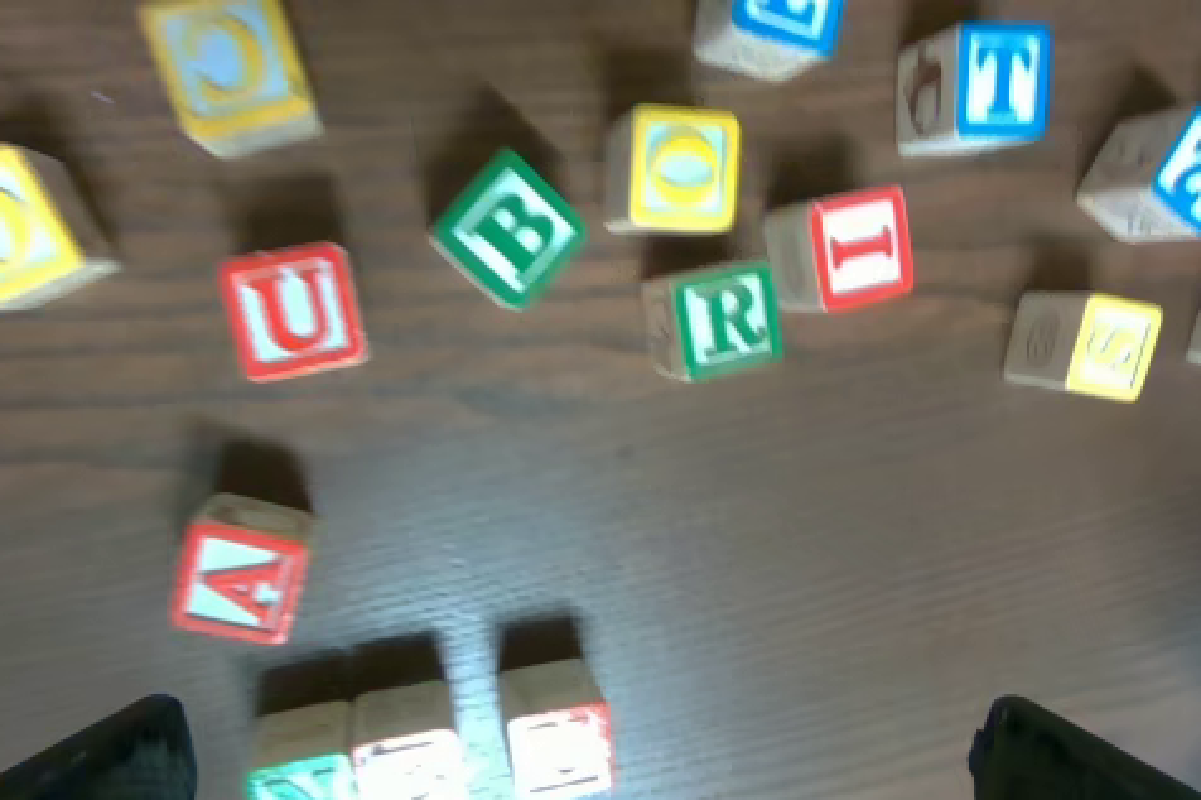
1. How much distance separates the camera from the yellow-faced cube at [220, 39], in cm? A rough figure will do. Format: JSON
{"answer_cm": 19}
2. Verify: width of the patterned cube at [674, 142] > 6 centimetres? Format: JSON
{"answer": false}
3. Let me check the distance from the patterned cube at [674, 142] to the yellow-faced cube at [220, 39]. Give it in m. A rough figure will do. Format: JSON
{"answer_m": 0.11}
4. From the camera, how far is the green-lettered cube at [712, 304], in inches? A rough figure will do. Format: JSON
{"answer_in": 9}
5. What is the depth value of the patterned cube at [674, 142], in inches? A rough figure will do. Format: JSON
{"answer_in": 8}
